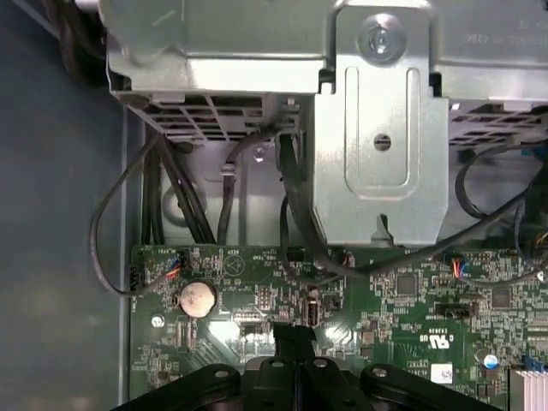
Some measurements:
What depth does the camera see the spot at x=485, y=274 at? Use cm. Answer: ~20.5 centimeters
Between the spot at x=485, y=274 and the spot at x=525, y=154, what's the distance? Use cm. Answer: ~8.2 centimeters
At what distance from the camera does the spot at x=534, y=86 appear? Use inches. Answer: ~5.0 inches
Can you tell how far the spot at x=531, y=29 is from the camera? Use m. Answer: ~0.123 meters
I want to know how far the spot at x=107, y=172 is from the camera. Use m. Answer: ~0.173 meters
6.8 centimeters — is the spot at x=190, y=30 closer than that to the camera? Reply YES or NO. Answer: NO
